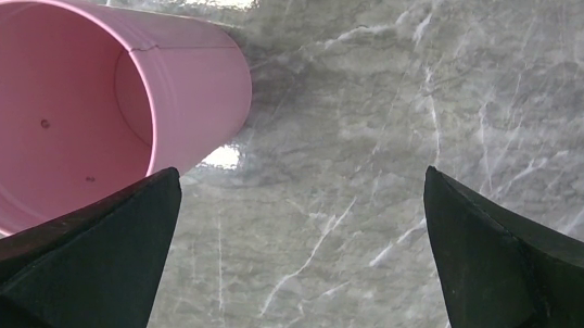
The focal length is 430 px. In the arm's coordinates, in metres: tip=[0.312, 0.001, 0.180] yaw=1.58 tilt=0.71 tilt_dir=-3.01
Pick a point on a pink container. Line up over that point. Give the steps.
Pink container: at (56, 112)
Where the gripper would land: (333, 110)
Offset right in the picture ≈ -0.162 m
Offset up in the picture ≈ 0.008 m
Picture right, in the arm's axes = (cos(yaw), sin(yaw)) = (cos(1.58), sin(1.58)) = (-0.009, 1.000)
Picture up, in the arm's axes = (-sin(yaw), cos(yaw)) = (-1.000, -0.009)
Move = offset right × picture right + offset up × picture up = -0.162 × (-0.009, 1.000) + 0.008 × (-1.000, -0.009) = (-0.007, -0.162) m
Goal = tip + move = (0.312, 0.001) + (-0.007, -0.162) = (0.305, -0.161) m
Distance to move = √((-0.007)² + (-0.162)²) = 0.162 m
Lined up to begin with (within 0.02 m)? 0.162 ≥ 0.02, so no
